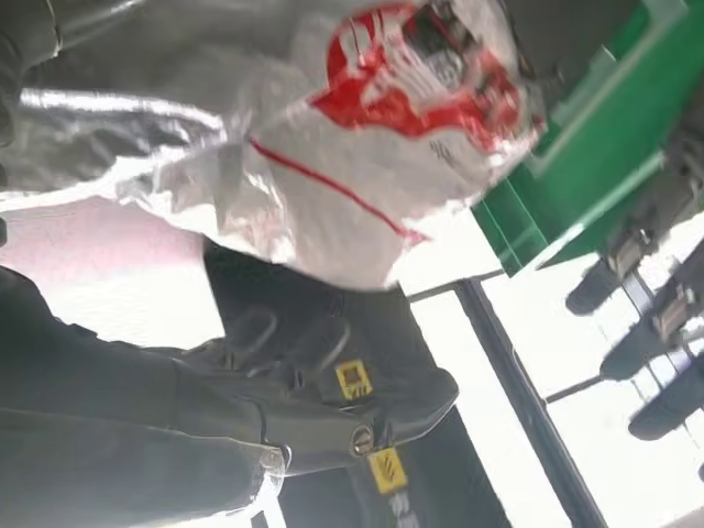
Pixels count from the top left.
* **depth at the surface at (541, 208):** 42.6 cm.
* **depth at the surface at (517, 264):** 47.1 cm.
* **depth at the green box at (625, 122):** 34.1 cm.
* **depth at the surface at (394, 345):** 35.0 cm.
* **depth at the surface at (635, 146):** 33.9 cm.
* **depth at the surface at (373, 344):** 34.8 cm.
